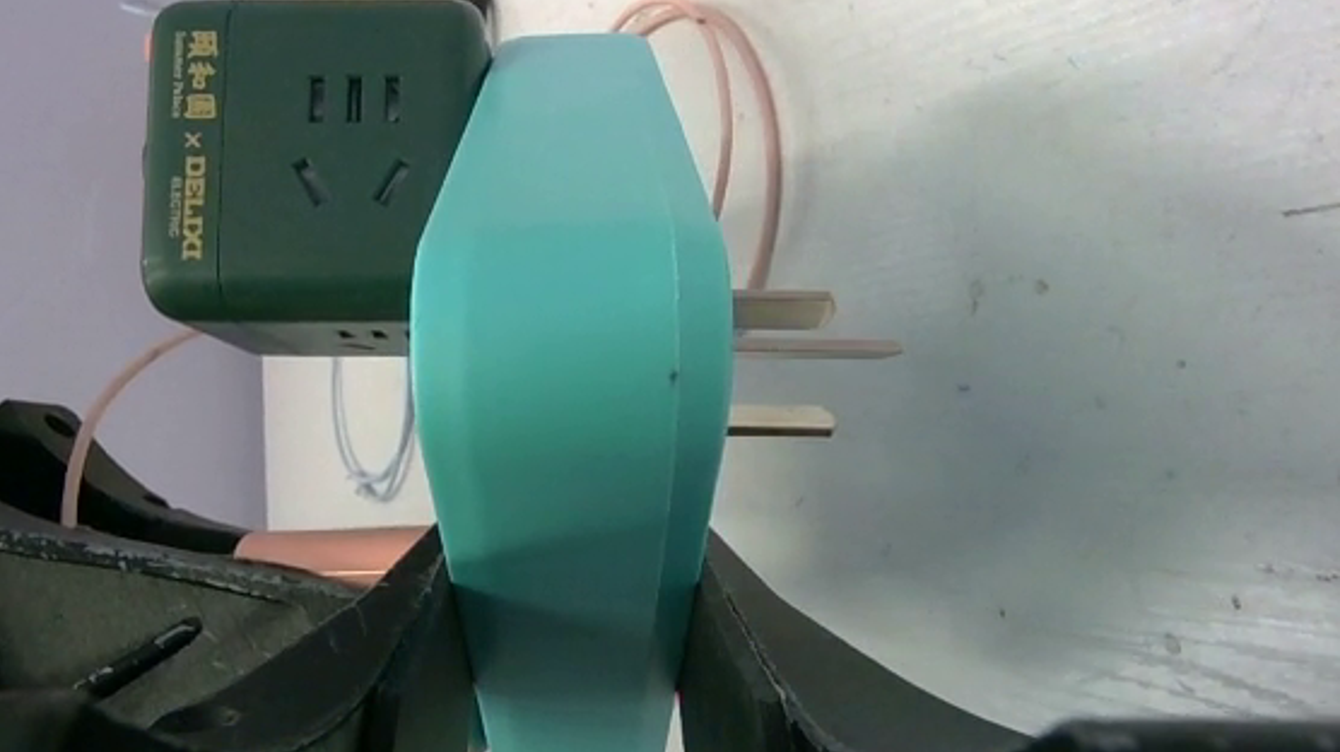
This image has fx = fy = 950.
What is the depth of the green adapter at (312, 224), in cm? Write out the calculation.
True size ≈ 6.0 cm
Edges: (309, 352), (320, 0)
Size in pixels = √((320 - 309)² + (352 - 0)²) = 352 px
Depth = focal length · true size / size in pixels = 950 · 6.0 / 352 = 16.2 cm
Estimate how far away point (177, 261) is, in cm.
15.4
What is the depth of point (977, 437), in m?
0.204
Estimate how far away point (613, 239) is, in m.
0.099
